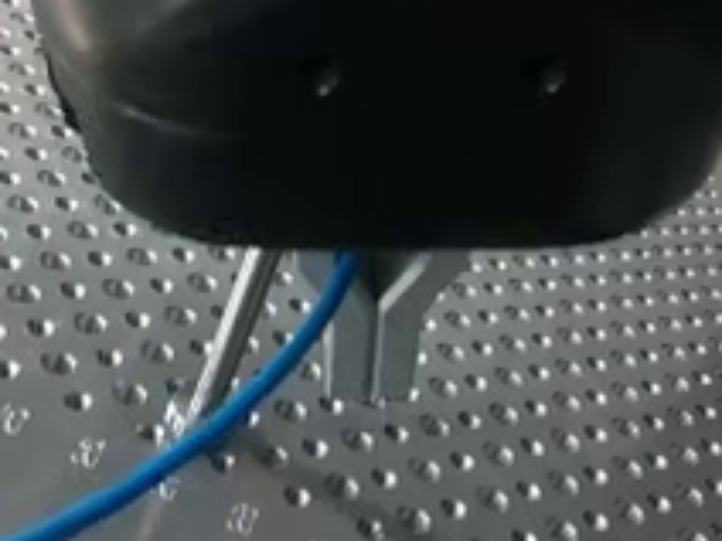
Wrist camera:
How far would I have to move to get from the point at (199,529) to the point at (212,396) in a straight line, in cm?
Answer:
3.4cm
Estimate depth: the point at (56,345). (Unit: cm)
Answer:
26.5cm
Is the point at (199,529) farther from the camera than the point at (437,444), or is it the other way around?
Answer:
The point at (437,444)
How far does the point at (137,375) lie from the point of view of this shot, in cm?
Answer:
26.7cm
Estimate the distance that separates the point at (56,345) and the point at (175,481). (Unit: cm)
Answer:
5.2cm
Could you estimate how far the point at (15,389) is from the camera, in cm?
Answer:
24.7cm
